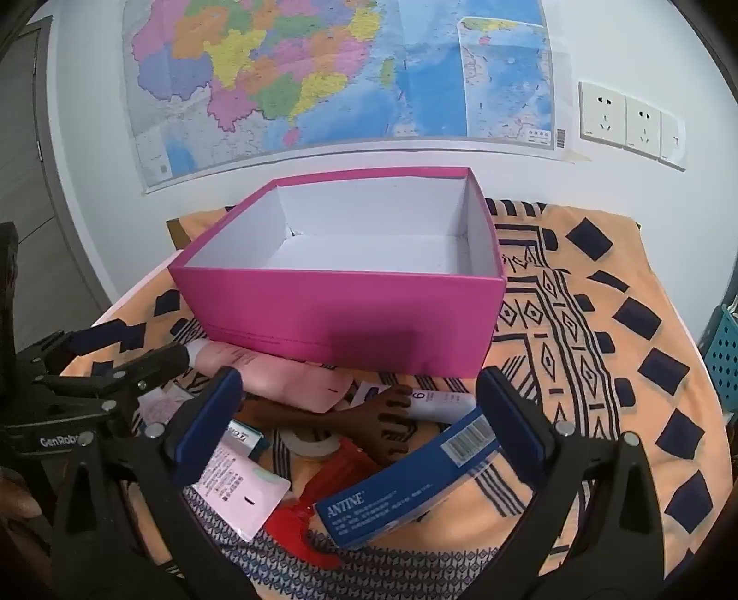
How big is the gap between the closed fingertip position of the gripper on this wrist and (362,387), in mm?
104

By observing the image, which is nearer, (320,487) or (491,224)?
(320,487)

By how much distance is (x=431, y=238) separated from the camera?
395mm

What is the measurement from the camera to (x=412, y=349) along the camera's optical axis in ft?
0.69

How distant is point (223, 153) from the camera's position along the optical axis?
465mm

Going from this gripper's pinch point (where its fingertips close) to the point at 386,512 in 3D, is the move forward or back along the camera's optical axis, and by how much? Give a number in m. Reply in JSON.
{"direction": "back", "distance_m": 0.030}

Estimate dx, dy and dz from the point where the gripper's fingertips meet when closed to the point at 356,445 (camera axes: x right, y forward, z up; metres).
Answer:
(-0.002, 0.034, -0.063)

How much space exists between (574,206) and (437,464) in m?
0.42

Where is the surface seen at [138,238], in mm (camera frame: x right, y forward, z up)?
(-730, 728, 170)

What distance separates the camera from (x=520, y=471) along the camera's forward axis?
62mm

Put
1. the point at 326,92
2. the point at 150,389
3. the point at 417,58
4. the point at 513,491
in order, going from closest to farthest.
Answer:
the point at 150,389
the point at 513,491
the point at 417,58
the point at 326,92

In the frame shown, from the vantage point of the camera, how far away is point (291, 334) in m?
0.24

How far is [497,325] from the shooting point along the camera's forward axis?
0.857 ft

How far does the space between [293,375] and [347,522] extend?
138 mm

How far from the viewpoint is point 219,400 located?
0.265ft

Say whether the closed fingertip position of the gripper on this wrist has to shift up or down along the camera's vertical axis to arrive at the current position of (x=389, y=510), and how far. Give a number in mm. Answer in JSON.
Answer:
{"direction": "down", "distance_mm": 64}

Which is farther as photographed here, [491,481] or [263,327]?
[263,327]

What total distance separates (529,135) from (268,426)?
18.04 inches

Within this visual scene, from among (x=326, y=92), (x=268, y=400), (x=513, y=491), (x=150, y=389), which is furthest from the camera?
(x=326, y=92)

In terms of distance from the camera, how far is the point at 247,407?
20.0 centimetres

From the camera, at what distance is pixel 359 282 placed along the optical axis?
0.586ft

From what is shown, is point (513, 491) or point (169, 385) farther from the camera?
point (169, 385)

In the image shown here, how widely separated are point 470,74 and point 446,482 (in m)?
0.43

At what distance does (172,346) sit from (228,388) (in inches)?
2.75

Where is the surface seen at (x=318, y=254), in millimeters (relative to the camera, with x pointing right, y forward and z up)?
(-56, 408, 52)

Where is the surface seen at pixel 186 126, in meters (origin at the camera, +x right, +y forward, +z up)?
(-0.362, 0.446, 0.345)

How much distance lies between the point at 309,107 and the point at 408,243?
266mm
